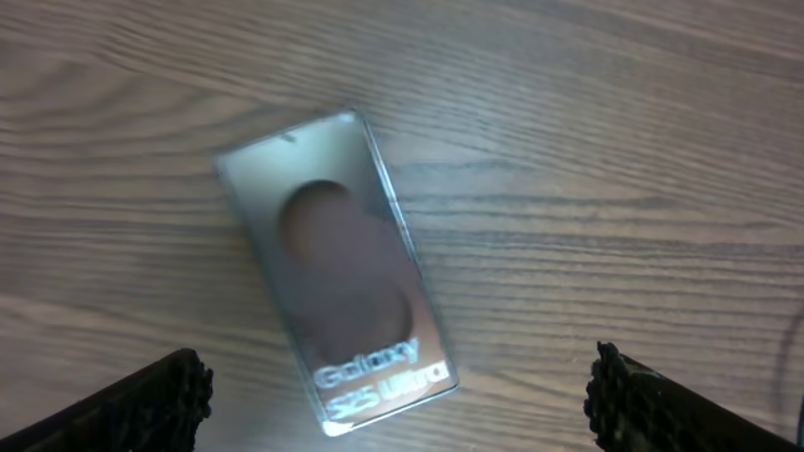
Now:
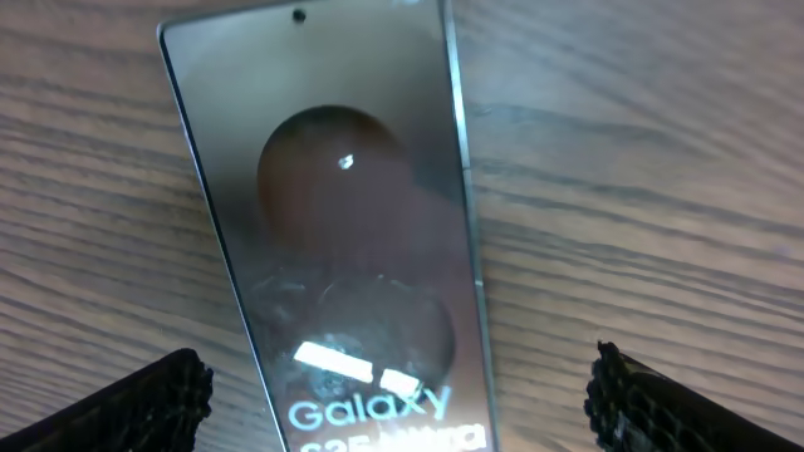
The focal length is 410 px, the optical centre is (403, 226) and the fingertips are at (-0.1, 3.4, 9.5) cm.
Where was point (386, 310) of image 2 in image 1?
[365, 295]
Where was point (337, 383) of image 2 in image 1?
[343, 351]
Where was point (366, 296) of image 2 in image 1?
[352, 290]
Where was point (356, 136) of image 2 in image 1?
[330, 195]
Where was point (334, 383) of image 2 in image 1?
[342, 351]
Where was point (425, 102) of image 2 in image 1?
[363, 170]
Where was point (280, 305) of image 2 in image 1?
[303, 305]
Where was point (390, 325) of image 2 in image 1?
[370, 304]
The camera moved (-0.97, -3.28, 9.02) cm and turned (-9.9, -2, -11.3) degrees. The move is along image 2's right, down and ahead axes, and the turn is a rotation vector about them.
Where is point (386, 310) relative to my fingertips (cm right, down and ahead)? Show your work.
Match in image 1: (365, 295)
Lens distortion: small
Corrected for the turn = (365, 295) rotated by (9.9, 2, 11.3) degrees = (374, 217)
Disparity in y = 217 - 310 = -93 px
Pixels from centre = 217 - 226 = -9 px
Depth = (focal length * move down - pixels from centre * move ahead) / disparity = (410 * (-3.28) - (-9) * 9.02) / (-93) = (-1344.8 - (-81.18)) / (-93) = -1263.62 / (-93) = 13.6 cm
Right of the camera = (x - centre x) * depth / focal length = (386 - 403) * 13.6 / 410 = -0.6 cm
Down from the camera = (y - centre y) * depth / focal length = (310 - 226) * 13.6 / 410 = 2.8 cm
Offset = (right, down, depth) - fingertips = (-0.6, 2.8, 13.6) - (-0.1, 3.4, 9.5) = (-0.5, -0.6, 4.1) cm
Between the fingers? no
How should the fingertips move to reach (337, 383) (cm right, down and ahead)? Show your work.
Match in image 1: (343, 351)
Lens distortion: small
Corrected for the turn = (343, 351) rotated by (9.9, 2, 11.3) degrees = (344, 265)
Disparity in y = 265 - 383 = -118 px
Pixels from centre = 265 - 226 = 39 px
Depth = (focal length * move down - pixels from centre * move ahead) / disparity = (410 * (-3.28) - 39 * 9.02) / (-118) = (-1344.8 - 351.78) / (-118) = -1696.58 / (-118) = 14.4 cm
Right of the camera = (x - centre x) * depth / focal length = (337 - 403) * 14.4 / 410 = -2.3 cm
Down from the camera = (y - centre y) * depth / focal length = (383 - 226) * 14.4 / 410 = 5.5 cm
Offset = (right, down, depth) - fingertips = (-2.3, 5.5, 14.4) - (-0.1, 3.4, 9.5) = (-2.2, 2.1, 4.9) cm
Between the fingers? no
